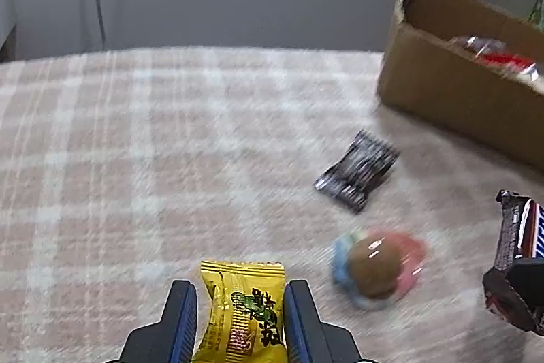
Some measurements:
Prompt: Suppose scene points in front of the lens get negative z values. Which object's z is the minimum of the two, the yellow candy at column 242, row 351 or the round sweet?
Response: the round sweet

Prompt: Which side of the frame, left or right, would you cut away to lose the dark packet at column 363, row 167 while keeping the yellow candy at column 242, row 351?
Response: right

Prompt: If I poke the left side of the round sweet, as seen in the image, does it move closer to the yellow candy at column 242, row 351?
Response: no

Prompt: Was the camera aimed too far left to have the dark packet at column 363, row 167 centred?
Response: yes

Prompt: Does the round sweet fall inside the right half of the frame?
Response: yes

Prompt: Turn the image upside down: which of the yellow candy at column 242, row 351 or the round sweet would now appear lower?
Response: the round sweet

